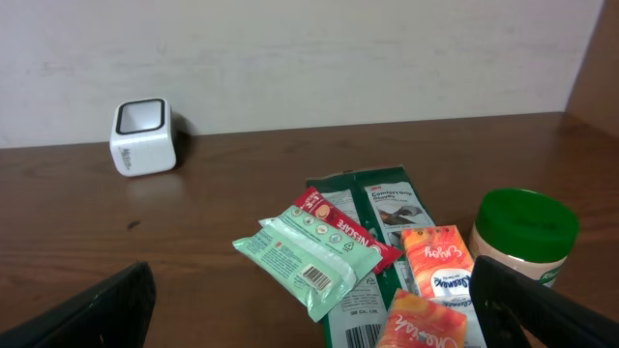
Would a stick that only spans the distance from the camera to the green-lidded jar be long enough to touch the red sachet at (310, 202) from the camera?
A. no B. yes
A
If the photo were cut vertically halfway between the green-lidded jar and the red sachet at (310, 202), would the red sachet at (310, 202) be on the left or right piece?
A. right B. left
B
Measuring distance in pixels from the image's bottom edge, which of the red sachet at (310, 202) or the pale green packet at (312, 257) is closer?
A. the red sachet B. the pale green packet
B
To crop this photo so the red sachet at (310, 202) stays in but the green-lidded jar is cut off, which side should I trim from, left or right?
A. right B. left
A
